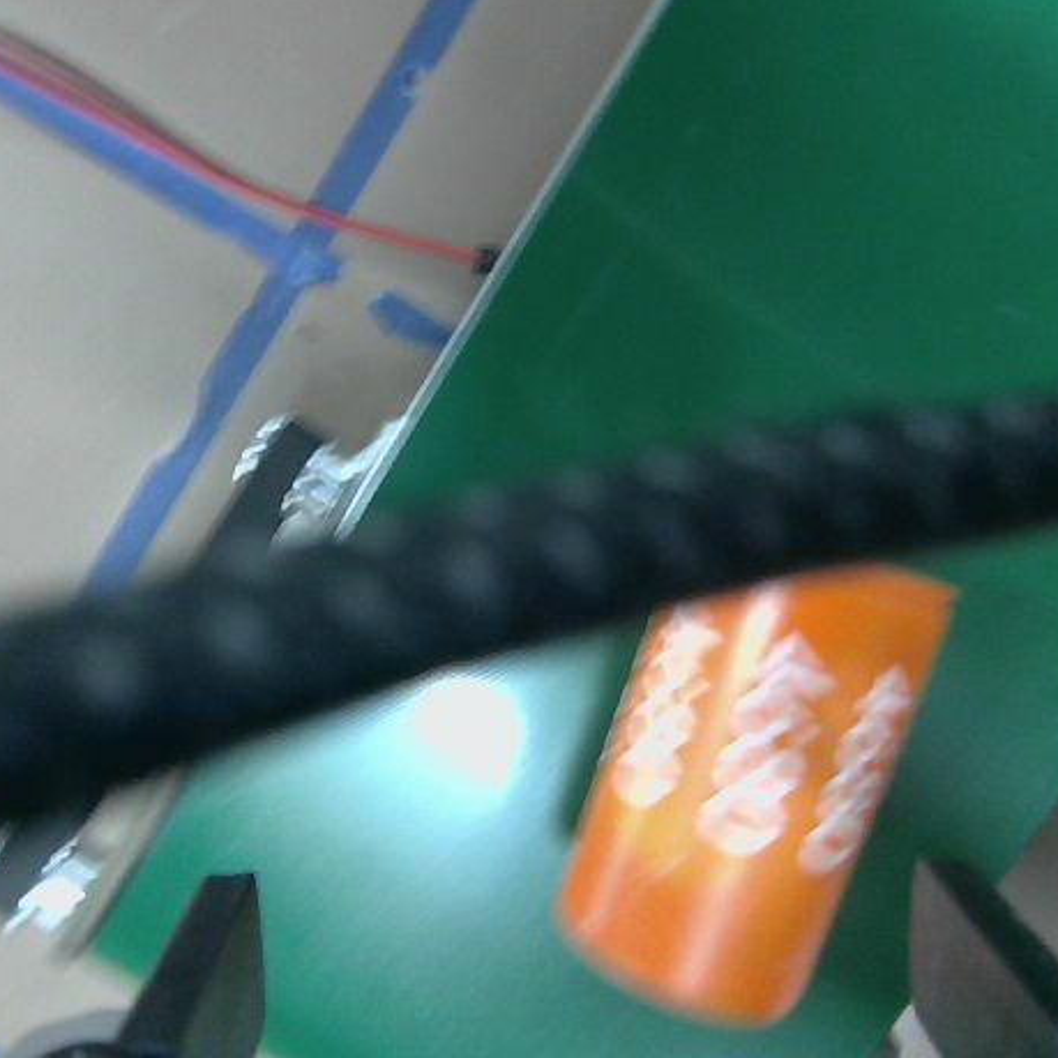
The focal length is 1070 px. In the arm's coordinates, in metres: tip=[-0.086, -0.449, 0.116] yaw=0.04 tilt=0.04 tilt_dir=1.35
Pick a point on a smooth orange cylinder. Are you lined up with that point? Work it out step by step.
Smooth orange cylinder: pixel (773, 694)
Going straight down, the gripper lands at: (558, 781)
Gap right in the picture ≈ 0.036 m
Gap up in the picture ≈ 0.024 m
Picture right, in the arm's axes = (cos(yaw), sin(yaw)) = (cos(0.04), sin(0.04)) = (0.999, 0.040)
Picture up, in the arm's axes = (-sin(yaw), cos(yaw)) = (-0.040, 0.999)
Move = gap right × picture right + gap up × picture up = 0.036 × (0.999, 0.040) + 0.024 × (-0.040, 0.999) = (0.035, 0.025) m
Goal = tip + move = (-0.086, -0.449) + (0.035, 0.025) = (-0.051, -0.424) m
Distance to move = √(0.035² + 0.025²) = 0.043 m
Lined up (within 0.02 m)? 0.043 ≥ 0.02, so no
